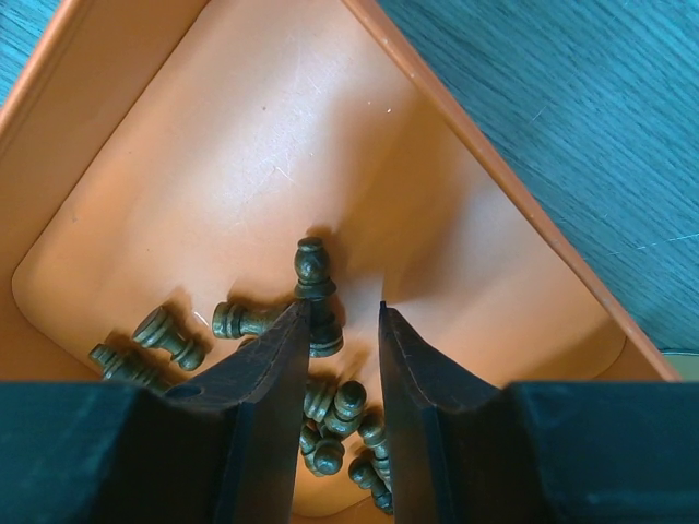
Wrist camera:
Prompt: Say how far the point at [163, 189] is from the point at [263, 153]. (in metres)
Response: 0.039 m.

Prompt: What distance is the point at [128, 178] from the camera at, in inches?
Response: 5.7 in.

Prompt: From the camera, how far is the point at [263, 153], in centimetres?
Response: 13.8 cm.

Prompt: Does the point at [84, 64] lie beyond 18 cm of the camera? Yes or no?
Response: No.

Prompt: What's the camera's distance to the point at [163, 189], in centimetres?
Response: 14.7 cm.

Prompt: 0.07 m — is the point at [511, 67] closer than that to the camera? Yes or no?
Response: No.

